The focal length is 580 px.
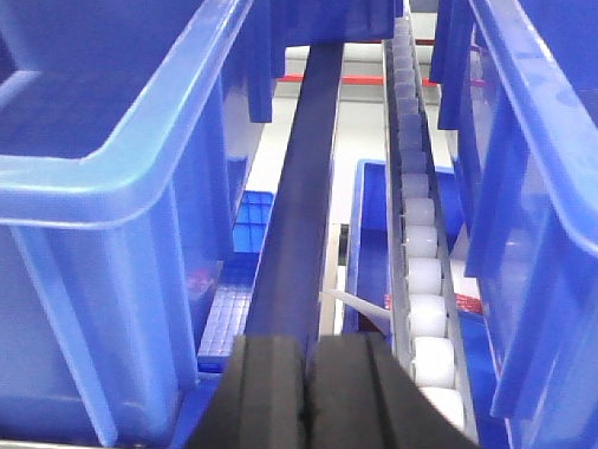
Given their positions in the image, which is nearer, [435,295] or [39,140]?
[435,295]

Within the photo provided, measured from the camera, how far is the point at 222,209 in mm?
342

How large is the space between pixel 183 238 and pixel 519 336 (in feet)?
0.51

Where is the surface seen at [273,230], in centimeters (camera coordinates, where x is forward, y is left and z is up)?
(39.6, 1.7, -0.4)

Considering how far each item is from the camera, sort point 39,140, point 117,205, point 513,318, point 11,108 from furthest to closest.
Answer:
point 11,108
point 39,140
point 513,318
point 117,205

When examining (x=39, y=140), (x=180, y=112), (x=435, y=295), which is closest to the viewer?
(x=180, y=112)

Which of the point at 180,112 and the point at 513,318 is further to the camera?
the point at 513,318

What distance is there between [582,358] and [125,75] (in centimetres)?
55.8

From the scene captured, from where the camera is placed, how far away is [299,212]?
0.41 metres

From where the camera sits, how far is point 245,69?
1.441 feet

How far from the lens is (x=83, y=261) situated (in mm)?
208

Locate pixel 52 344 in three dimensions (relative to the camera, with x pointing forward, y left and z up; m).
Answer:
(0.236, 0.099, -0.048)

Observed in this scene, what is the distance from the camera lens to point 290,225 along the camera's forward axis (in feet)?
1.31

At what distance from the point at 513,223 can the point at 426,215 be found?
0.17m

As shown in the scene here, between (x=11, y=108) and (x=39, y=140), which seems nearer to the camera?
(x=39, y=140)

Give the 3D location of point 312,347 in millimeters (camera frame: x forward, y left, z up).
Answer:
(318, -7, -67)

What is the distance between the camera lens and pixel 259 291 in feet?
1.15

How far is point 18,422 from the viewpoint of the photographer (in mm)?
276

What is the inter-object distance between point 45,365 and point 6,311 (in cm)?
3.3

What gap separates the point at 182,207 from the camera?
265 mm

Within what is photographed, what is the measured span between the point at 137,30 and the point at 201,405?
17.50 inches

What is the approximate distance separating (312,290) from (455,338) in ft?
0.31

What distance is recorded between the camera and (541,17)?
54.5 cm
